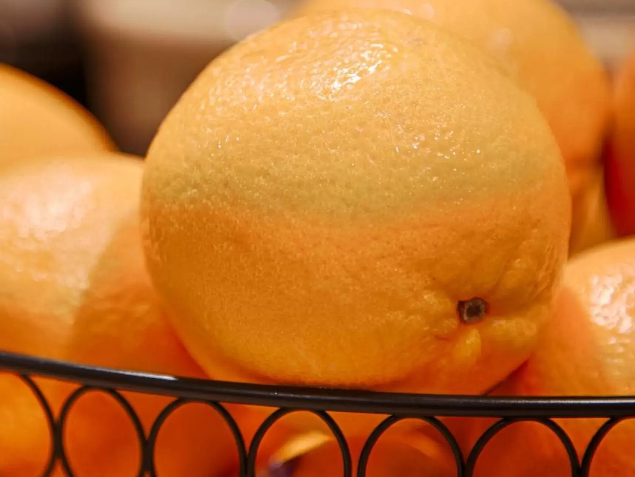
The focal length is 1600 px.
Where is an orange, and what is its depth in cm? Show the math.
Position in the image: (354, 210)
Endpoints: (145, 184), (567, 234)
Apparent span = √((567 − 145)² + (234 − 184)²) = 425 px
True span ≈ 7.8 cm
Distance from the camera = focal length × true span ÷ apparent span = 1600 × 7.8 ÷ 425 = 29.4 cm
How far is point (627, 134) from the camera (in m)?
0.368
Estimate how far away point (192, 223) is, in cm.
29.8
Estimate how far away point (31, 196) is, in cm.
35.4
